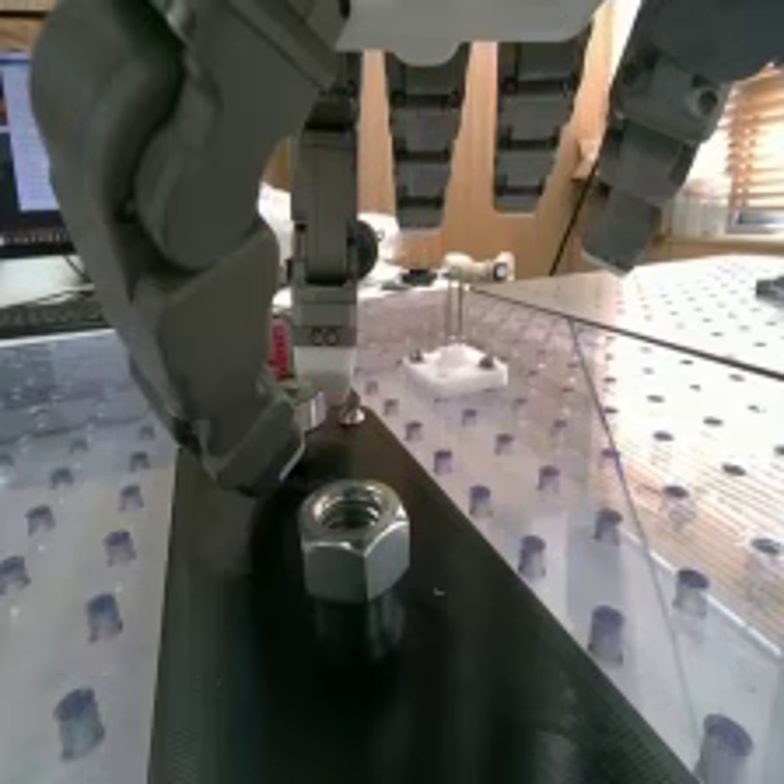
A gripper closing on the large hex nut needs an opening of about 0.018 meters.
Looking at the large hex nut and the monitor, the one further back is the monitor.
